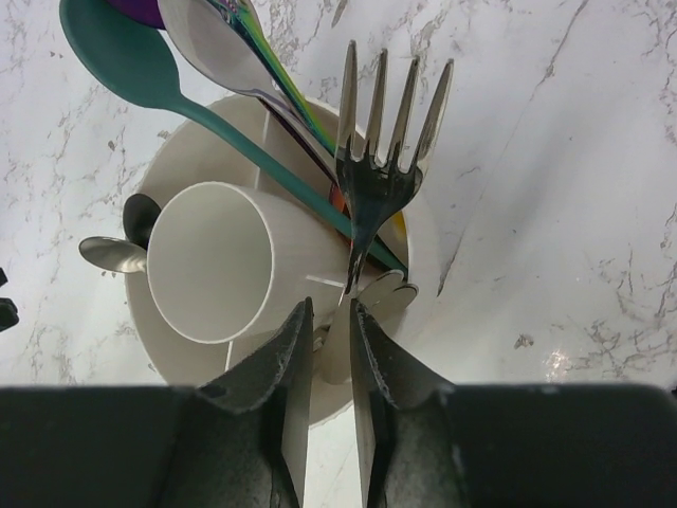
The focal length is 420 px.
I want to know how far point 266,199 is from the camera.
16.0 cm
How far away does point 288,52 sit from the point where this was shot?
28.2 cm
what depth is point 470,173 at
23.3 cm
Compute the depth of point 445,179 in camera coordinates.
23.9 cm
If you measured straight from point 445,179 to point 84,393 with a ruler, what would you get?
22.8 cm
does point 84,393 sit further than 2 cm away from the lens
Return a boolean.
true
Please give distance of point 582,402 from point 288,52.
29.6 cm
